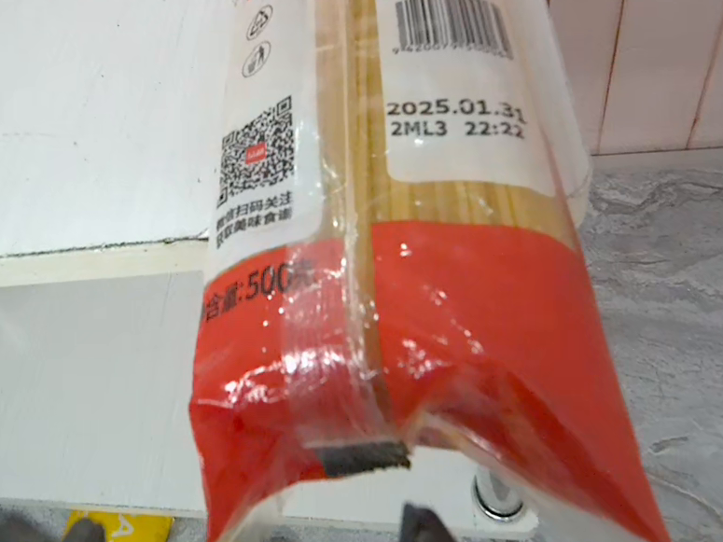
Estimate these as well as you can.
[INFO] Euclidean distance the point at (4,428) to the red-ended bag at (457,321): 19 inches.
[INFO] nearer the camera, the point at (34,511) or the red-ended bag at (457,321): The red-ended bag at (457,321).
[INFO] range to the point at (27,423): 19 inches.
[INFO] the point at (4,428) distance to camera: 19 inches.
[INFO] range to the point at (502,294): 5 inches.
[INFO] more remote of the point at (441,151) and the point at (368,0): The point at (368,0).
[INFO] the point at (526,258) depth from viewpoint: 5 inches.
